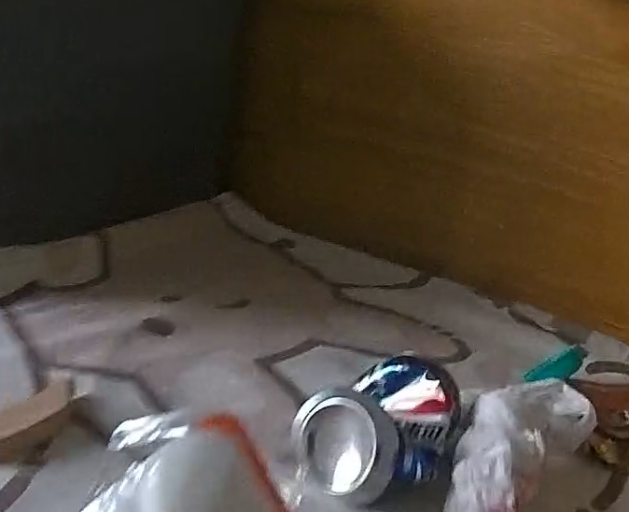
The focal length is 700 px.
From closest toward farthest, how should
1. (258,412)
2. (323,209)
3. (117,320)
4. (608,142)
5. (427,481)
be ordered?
(427,481) → (258,412) → (117,320) → (608,142) → (323,209)

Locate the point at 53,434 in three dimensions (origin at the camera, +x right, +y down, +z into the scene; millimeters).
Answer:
(-147, 97, 363)

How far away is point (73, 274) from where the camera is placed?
23.03 inches

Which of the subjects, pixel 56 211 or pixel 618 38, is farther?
pixel 56 211

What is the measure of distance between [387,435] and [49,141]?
1.322 feet

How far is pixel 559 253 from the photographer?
60.8 centimetres

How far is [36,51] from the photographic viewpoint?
0.536 m

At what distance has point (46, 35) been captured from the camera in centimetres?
53.8

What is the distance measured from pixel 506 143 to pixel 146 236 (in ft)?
1.152

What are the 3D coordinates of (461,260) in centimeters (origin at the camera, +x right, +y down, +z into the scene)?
(14.1, 0.2, 66.5)

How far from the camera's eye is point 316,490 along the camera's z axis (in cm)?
36.0

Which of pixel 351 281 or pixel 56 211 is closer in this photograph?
pixel 56 211

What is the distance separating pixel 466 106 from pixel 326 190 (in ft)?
0.583

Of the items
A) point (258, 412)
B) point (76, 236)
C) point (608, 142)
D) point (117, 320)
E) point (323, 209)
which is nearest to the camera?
point (258, 412)

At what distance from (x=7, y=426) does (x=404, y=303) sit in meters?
0.383

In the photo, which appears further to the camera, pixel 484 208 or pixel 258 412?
pixel 484 208

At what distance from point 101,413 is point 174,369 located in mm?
76

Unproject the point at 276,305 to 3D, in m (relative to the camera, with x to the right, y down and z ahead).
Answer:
(-0.032, 0.042, 0.591)

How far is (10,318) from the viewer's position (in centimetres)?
49.3

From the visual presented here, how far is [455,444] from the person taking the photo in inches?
14.32

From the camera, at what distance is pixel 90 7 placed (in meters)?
0.564

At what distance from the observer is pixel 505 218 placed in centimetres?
63.2

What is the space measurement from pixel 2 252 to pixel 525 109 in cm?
47.2
